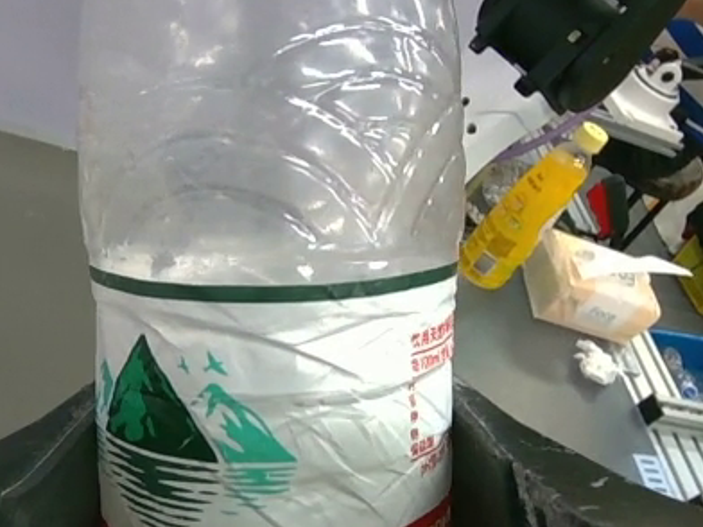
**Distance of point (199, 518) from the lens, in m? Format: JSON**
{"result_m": 0.087}

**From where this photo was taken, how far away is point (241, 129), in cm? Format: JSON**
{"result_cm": 8.7}

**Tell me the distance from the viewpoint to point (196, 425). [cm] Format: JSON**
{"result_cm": 8.6}

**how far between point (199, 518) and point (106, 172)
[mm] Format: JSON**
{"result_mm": 48}

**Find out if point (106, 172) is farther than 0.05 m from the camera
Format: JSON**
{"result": true}

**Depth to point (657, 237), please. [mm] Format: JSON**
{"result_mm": 2985}

